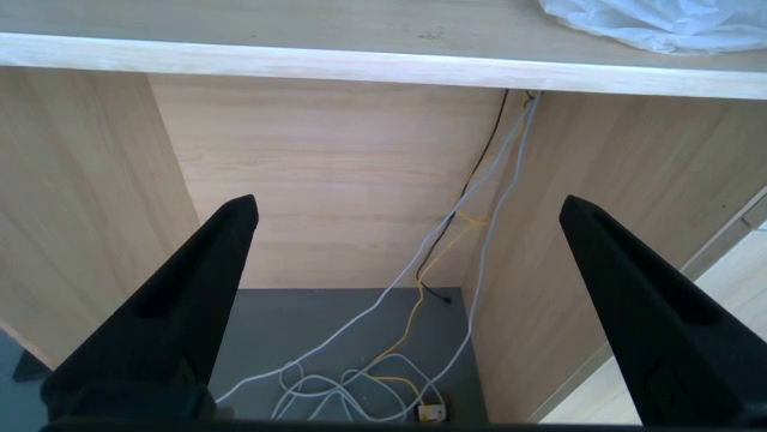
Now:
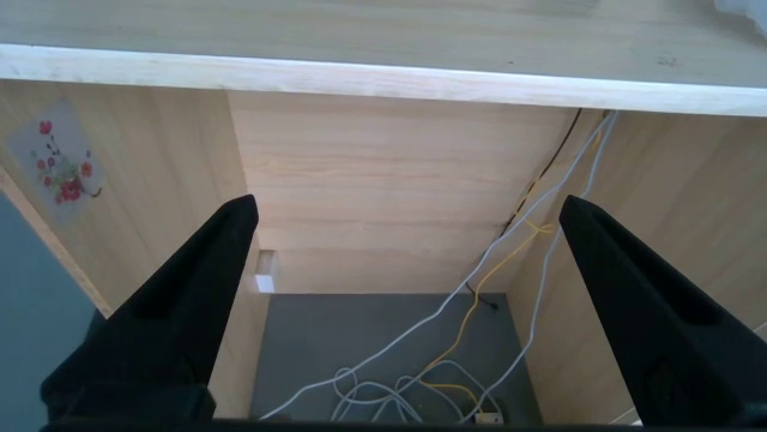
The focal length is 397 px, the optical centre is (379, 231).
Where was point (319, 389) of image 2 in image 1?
[264, 380]
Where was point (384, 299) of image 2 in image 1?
[336, 293]
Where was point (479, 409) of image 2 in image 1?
[421, 401]
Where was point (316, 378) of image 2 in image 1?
[262, 370]
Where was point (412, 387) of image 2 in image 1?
[358, 379]
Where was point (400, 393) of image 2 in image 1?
[345, 385]
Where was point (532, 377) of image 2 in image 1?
[479, 370]
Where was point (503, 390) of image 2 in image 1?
[448, 382]
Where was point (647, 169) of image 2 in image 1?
[560, 159]
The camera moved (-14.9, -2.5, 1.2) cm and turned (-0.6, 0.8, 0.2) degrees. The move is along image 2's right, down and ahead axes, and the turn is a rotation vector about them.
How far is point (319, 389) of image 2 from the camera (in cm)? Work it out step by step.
Same point in image 1: (264, 380)
Lens distortion: small
Corrected for the turn = (264, 380) rotated by (0.6, -0.8, -0.2) degrees = (259, 376)
Shift in x = 259 - 319 = -60 px
Pixels from centre = 259 - 379 = -120 px
Depth = (focal length × move right - pixels from centre × move ahead) / shift = (397 × (-14.9) - (-120) × 1.2) / (-60) = (-5915.3 - (-144)) / (-60) = -5771.3 / (-60) = 96.2 cm
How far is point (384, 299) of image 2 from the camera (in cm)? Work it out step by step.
Same point in image 1: (336, 293)
Lens distortion: small
Corrected for the turn = (336, 293) rotated by (0.6, -0.8, -0.2) degrees = (331, 289)
Shift in x = 331 - 384 = -53 px
Pixels from centre = 331 - 379 = -48 px
Depth = (focal length × move right - pixels from centre × move ahead) / shift = (397 × (-14.9) - (-48) × 1.2) / (-53) = (-5915.3 - (-57.6)) / (-53) = -5857.7 / (-53) = 110.5 cm
